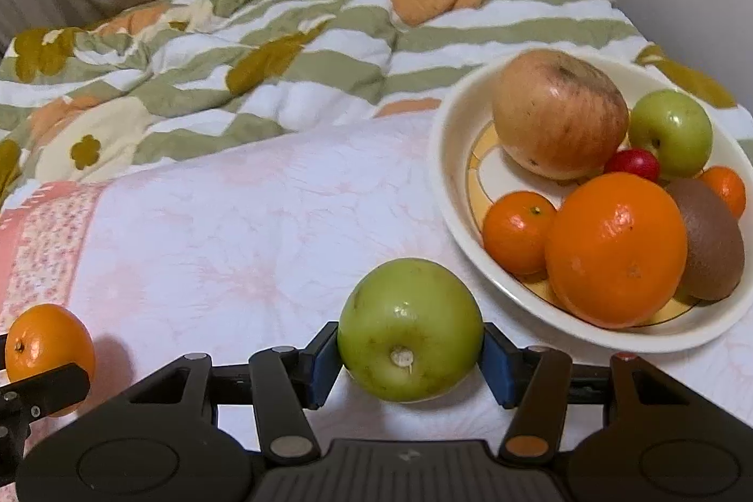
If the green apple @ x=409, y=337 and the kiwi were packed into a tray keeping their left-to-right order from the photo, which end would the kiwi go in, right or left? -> right
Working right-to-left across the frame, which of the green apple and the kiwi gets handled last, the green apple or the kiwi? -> the green apple
